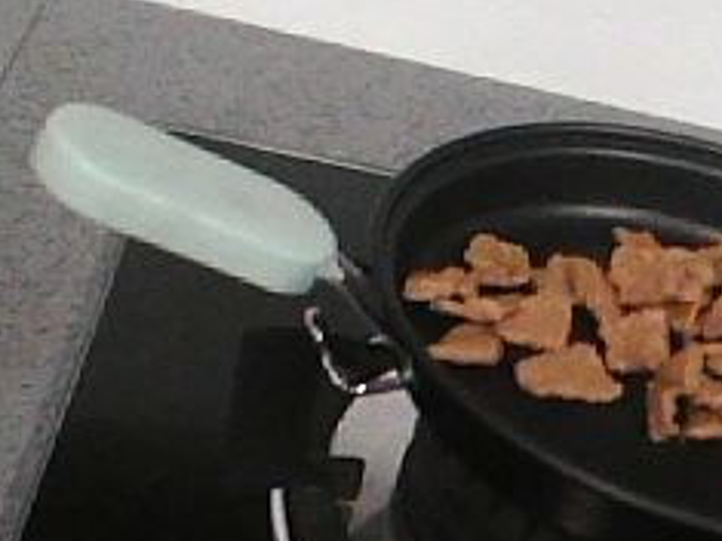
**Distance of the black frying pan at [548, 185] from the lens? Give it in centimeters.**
41.7 centimeters

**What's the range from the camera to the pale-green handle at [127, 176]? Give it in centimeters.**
29.4 centimeters

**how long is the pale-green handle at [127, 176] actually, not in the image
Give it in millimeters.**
64 millimeters

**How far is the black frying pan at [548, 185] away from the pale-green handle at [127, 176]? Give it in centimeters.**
15.2 centimeters

